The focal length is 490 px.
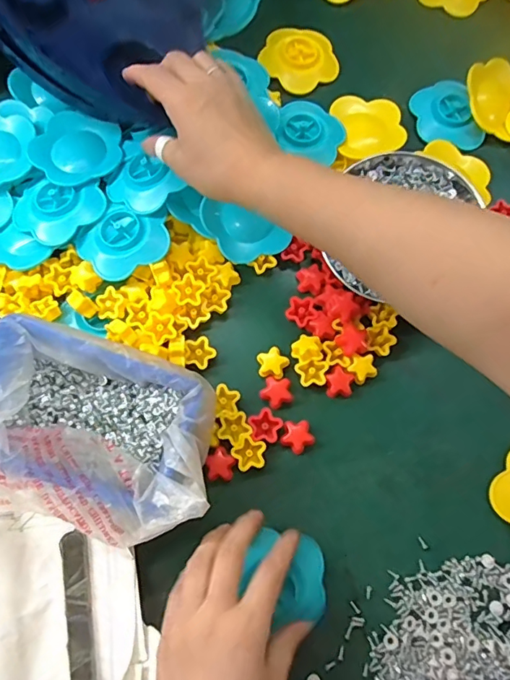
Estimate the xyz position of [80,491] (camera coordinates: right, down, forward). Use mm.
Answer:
(-111, 97, 314)

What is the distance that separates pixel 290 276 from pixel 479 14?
13.79 inches

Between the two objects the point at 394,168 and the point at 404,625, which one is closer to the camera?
the point at 404,625

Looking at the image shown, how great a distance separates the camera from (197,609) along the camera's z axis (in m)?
0.304

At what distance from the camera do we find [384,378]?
41.3cm

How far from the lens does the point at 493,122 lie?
0.481 metres

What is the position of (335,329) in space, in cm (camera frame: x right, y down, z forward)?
(6.7, -0.9, 41.2)

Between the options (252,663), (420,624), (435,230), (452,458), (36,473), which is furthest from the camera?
(452,458)

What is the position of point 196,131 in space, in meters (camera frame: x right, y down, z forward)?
(-0.039, -0.140, 0.330)

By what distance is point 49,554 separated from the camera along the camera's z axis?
0.364 m

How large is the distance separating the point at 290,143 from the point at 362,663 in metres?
0.420

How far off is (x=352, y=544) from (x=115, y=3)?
47.1 cm

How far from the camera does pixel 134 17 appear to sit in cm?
40.1

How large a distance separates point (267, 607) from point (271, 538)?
5.2 centimetres

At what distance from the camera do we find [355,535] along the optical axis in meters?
0.379

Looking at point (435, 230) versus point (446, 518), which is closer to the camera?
point (435, 230)

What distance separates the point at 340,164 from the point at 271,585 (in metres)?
0.354

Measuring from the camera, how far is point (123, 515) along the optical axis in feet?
1.054

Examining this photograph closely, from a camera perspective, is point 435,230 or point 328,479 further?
point 328,479

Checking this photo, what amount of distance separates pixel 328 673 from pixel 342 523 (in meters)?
0.102

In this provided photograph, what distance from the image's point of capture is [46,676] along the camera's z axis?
13.21 inches

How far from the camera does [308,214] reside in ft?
0.970

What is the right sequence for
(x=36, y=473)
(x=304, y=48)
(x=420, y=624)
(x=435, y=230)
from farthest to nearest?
(x=304, y=48), (x=420, y=624), (x=36, y=473), (x=435, y=230)
